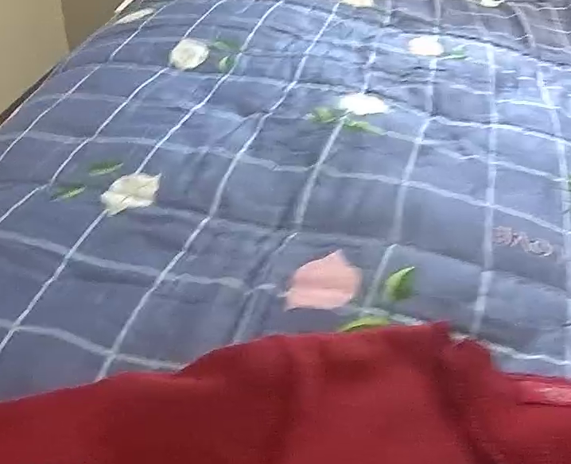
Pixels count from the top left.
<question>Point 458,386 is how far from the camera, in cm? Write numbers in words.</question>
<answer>Thirty-one centimetres.</answer>
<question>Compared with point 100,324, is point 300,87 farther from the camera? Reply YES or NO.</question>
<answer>YES.</answer>
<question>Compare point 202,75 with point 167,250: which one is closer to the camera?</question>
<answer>Point 167,250.</answer>
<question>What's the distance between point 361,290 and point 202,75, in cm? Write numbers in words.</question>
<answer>Thirty-two centimetres.</answer>
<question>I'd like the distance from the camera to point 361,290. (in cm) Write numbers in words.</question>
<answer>Thirty-seven centimetres.</answer>
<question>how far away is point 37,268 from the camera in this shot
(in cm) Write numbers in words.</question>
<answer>Thirty-eight centimetres.</answer>
